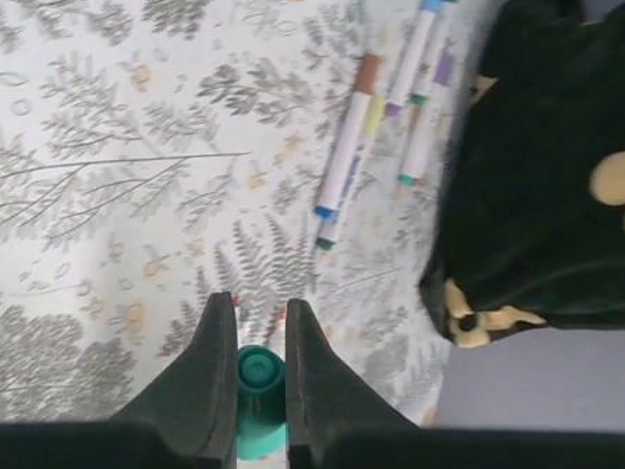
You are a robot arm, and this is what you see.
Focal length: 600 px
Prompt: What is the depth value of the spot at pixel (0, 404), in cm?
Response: around 24.5 centimetres

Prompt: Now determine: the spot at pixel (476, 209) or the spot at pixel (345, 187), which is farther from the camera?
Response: the spot at pixel (476, 209)

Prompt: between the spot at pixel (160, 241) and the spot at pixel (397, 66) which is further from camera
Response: the spot at pixel (397, 66)

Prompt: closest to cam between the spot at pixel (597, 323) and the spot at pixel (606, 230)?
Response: the spot at pixel (606, 230)

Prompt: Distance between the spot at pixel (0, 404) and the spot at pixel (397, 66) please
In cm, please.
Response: around 37.2 centimetres

